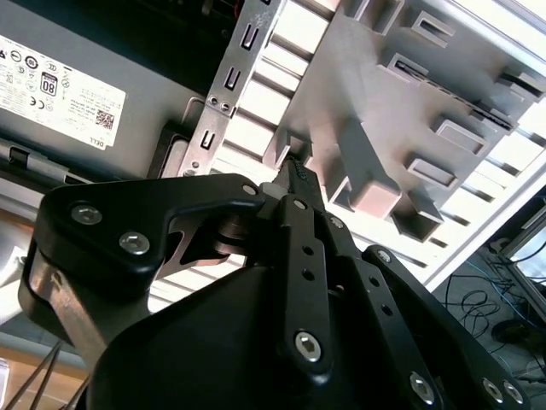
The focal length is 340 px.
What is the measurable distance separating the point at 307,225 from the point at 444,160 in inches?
12.38

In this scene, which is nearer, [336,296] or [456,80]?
[336,296]

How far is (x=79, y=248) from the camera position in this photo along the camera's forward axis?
72mm

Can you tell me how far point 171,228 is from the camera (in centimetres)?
9.3

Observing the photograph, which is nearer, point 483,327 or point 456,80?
point 456,80

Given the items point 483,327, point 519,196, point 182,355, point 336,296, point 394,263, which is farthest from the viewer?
point 483,327

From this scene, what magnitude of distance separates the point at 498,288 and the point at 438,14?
1.673 meters

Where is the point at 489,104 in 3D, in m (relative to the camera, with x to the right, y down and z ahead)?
(0.218, -0.098, 0.336)

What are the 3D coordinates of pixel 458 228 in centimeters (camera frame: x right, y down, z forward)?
(23.6, 3.3, 42.4)

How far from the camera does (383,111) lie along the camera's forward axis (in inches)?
13.54

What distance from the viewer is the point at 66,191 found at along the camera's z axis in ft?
0.265

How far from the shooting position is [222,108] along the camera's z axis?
182 mm

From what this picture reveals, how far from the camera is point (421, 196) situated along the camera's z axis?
0.393 meters

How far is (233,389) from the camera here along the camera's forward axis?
60 mm

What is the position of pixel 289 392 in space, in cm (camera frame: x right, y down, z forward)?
(0.3, 3.6, 6.3)

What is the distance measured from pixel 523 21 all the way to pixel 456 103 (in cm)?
8.3

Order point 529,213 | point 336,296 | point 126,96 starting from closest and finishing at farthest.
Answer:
point 336,296 → point 126,96 → point 529,213

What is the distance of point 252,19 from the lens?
0.158 metres

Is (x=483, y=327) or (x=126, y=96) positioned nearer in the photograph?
(x=126, y=96)

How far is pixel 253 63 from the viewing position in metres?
0.169

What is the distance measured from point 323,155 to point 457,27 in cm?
16.9

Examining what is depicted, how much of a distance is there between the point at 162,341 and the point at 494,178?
16.92 inches

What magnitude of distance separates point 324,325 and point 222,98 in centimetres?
14.0
